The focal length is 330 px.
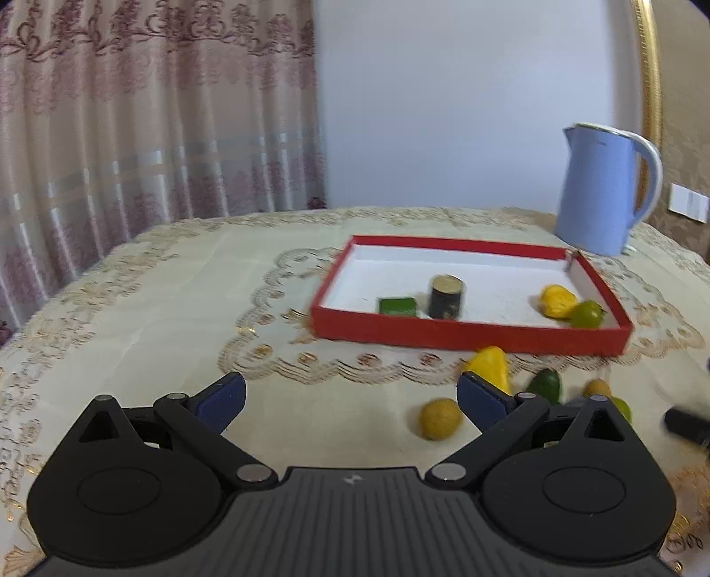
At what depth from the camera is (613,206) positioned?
43.7 cm

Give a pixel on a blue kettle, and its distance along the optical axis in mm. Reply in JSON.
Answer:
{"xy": [605, 188], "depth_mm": 430}

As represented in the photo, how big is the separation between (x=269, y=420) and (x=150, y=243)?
1.731ft

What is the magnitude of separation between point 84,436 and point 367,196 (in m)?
1.373

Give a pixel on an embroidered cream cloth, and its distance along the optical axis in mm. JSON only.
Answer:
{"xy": [155, 310], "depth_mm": 358}

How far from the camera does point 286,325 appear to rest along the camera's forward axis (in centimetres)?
32.8

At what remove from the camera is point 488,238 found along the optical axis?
20.89 inches

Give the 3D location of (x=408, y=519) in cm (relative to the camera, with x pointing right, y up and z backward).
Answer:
(0.9, -3.8, -4.7)

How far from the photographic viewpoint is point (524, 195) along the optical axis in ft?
3.550

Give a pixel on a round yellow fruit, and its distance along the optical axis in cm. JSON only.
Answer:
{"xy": [439, 418], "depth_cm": 19.4}

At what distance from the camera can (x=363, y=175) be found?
131.0 cm

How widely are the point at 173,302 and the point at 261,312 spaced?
129mm

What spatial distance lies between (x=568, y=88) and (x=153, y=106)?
4.200ft

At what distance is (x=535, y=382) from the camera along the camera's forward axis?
0.201m

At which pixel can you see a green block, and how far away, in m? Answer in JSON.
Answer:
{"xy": [397, 306], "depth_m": 0.292}

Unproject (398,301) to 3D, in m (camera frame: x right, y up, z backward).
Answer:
(0.041, -0.005, -0.296)

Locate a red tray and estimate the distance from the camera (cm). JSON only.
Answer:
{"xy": [465, 335], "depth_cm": 26.9}

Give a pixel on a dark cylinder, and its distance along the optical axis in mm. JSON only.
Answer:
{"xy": [446, 297], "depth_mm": 303}

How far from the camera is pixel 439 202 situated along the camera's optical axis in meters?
1.231

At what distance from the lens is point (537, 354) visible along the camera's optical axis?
0.879 ft

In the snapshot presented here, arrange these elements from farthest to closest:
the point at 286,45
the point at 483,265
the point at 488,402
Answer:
the point at 286,45 > the point at 483,265 > the point at 488,402

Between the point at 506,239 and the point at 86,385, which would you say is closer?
the point at 86,385

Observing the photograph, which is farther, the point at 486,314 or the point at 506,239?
the point at 506,239
